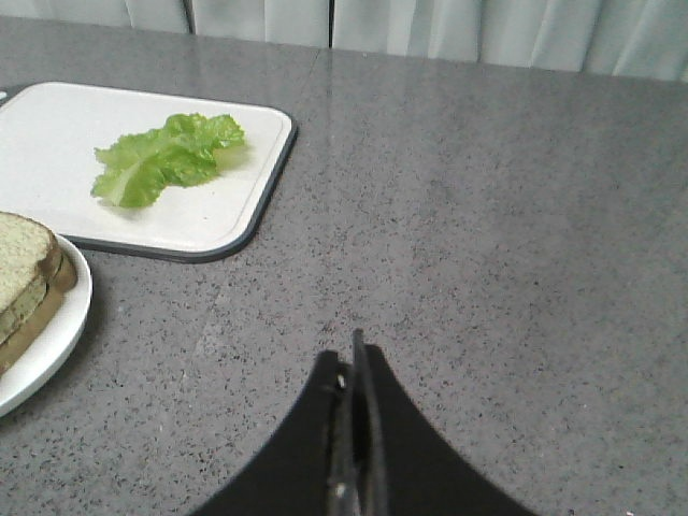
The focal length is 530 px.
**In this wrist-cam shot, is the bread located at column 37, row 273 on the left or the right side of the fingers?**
left

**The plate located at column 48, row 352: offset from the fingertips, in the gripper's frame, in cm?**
18.9cm to the left / 11.1cm down / 19.3cm forward

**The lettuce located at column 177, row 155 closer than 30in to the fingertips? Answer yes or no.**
yes

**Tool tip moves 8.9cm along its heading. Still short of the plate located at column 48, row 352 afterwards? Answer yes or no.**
yes

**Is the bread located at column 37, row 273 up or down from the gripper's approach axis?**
down

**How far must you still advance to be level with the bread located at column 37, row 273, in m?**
0.211m

